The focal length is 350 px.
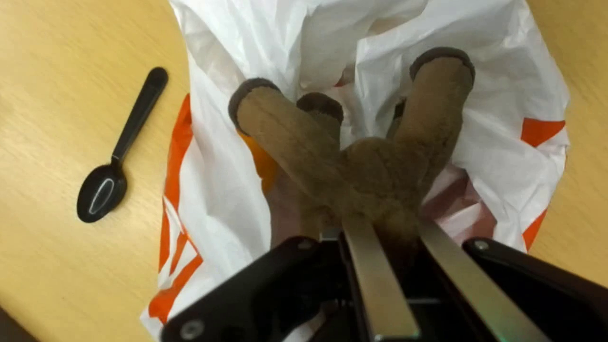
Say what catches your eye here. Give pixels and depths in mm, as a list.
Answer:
- brown plush animal [370,171]: 129 mm
- white plastic bag [216,205]: 215 mm

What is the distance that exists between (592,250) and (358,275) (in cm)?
34.4

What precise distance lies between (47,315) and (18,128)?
0.195m

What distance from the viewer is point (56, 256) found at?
353 mm

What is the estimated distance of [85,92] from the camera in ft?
1.049

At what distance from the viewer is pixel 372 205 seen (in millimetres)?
126

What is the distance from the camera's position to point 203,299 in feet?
0.302

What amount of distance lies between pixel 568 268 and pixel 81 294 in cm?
47.9

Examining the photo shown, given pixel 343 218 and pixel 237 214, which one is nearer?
pixel 343 218

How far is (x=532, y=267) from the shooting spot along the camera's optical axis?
0.108 m

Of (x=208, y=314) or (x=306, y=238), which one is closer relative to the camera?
(x=208, y=314)

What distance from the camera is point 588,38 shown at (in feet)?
0.935

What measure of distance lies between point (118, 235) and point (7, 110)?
0.153m

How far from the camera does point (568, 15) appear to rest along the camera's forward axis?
0.926 feet

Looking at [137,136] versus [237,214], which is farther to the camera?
[137,136]

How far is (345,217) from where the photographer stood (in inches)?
5.02

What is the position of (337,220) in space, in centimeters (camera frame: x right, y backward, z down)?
(1.3, -13.2, 1.9)

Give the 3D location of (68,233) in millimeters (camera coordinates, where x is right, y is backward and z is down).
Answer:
(-233, -348, 62)
